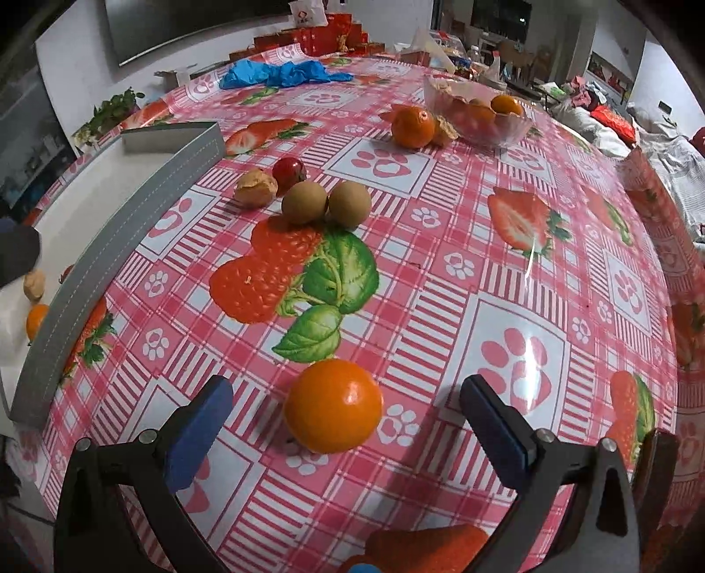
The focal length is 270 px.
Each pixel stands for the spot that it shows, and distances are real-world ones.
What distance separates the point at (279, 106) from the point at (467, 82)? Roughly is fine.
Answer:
Approximately 9 inches.
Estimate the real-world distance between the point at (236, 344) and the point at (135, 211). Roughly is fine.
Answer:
Roughly 5 inches in a straight line.
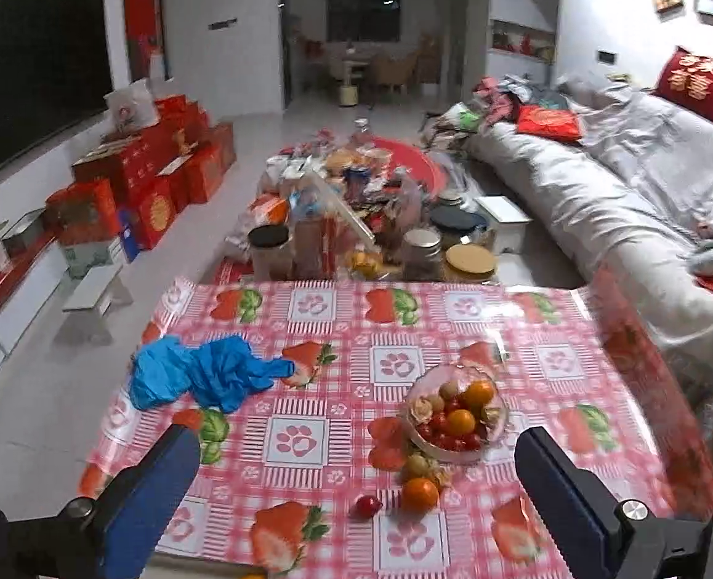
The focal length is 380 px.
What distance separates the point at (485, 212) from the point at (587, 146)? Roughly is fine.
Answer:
Approximately 37 inches.
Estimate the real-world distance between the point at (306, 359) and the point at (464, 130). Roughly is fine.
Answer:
Roughly 85 inches in a straight line.
